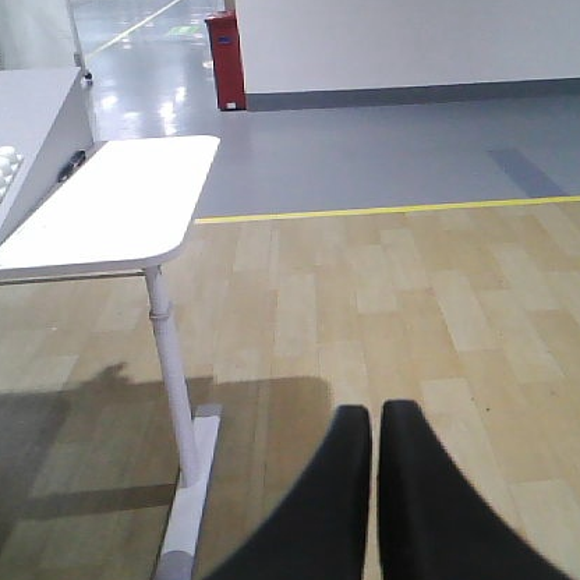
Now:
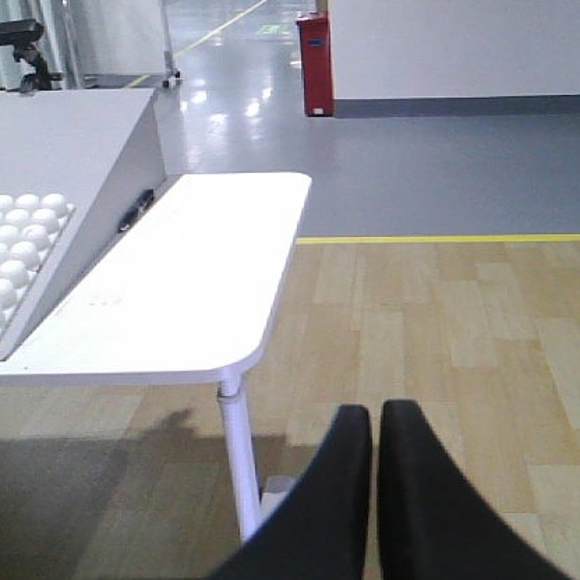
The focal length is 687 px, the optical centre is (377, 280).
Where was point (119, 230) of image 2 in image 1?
[58, 180]
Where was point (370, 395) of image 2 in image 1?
[286, 340]
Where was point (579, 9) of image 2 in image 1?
[467, 4]
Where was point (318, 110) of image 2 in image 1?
[231, 105]
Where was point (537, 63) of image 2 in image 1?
[433, 55]
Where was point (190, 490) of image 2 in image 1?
[129, 422]
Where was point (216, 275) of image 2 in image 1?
[143, 204]
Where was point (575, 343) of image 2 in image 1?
[462, 288]
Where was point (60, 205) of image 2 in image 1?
[12, 155]
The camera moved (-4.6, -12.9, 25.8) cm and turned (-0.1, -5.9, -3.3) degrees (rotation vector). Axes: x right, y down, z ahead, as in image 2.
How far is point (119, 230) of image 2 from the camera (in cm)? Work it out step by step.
Match in image 1: (58, 180)
Lens distortion: small
Without the rotation = (58, 180) rotated by (0.1, 5.9, 3.3) degrees = (146, 167)
Disparity in y = 167 − 230 = -63 px
Pixels from centre = 167 − 280 = -113 px
Depth = (focal length × move down − pixels from centre × move ahead) ÷ disparity = (687 × (-12.9) − (-113) × 25.8) ÷ (-63) = (-8862.3 − (-2915.4)) ÷ (-63) = -5946.9 ÷ (-63) = 94.4 cm
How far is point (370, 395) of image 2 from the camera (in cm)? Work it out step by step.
Match in image 1: (286, 340)
Lens distortion: small
Without the rotation = (286, 340) rotated by (0.1, 5.9, 3.3) degrees = (354, 335)
Disparity in y = 335 − 395 = -60 px
Pixels from centre = 335 − 280 = 55 px
Depth = (focal length × move down − pixels from centre × move ahead) ÷ disparity = (687 × (-12.9) − 55 × 25.8) ÷ (-60) = (-8862.3 − 1419) ÷ (-60) = -10281.3 ÷ (-60) = 171.4 cm
